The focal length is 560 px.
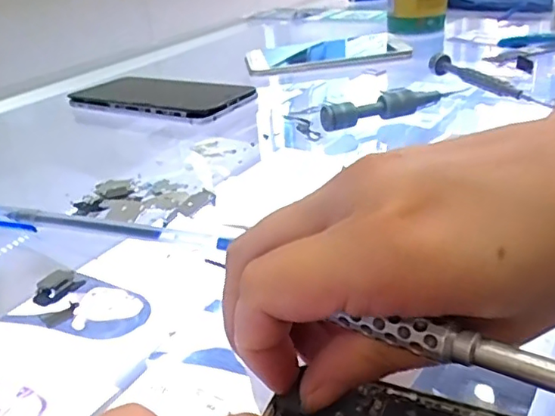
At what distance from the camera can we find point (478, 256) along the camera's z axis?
12.9cm

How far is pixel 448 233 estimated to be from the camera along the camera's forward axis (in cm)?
13.0

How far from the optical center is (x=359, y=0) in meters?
0.874

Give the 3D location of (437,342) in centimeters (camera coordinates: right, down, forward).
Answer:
(3.9, 3.2, 13.6)

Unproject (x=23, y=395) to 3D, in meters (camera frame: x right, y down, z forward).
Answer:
(-0.221, 0.164, 0.490)

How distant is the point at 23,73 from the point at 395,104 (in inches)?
90.33

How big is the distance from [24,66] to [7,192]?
1610mm

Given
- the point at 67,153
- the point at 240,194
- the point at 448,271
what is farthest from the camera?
the point at 67,153

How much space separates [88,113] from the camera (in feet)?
1.555

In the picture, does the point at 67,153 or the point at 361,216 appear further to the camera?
the point at 67,153

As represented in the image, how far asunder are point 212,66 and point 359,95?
31.0cm

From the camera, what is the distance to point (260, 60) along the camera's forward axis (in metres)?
0.552

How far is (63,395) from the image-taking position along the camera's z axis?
1.610 feet

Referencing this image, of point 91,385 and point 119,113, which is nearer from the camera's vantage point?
point 119,113

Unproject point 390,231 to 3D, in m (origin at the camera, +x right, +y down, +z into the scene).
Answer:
(0.026, 0.006, 0.131)

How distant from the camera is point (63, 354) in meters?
0.537

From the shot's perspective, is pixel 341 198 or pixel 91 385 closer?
pixel 341 198

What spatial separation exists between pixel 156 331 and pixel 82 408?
0.099 meters

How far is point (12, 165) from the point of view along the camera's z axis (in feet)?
3.080

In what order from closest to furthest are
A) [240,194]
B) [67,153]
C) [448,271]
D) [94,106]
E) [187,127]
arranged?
[448,271], [187,127], [94,106], [240,194], [67,153]

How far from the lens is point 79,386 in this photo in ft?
1.636

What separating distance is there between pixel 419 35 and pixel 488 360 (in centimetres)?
53.1
